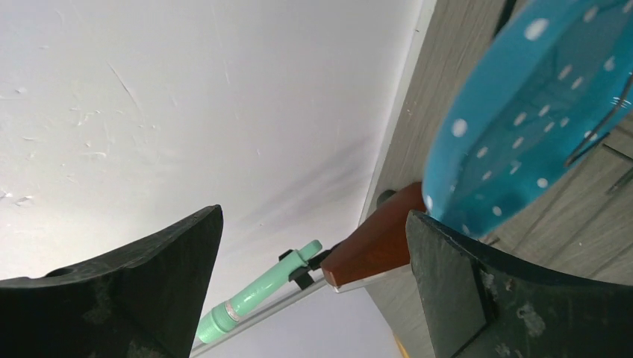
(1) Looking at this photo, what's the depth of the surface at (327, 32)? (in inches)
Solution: 13.7 inches.
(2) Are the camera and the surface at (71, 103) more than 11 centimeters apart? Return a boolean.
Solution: True
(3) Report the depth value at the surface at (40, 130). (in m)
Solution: 0.277 meters.
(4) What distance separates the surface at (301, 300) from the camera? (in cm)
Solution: 100.3 centimeters.
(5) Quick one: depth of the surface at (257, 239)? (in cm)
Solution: 63.0 centimeters.
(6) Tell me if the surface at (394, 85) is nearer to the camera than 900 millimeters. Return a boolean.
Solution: True
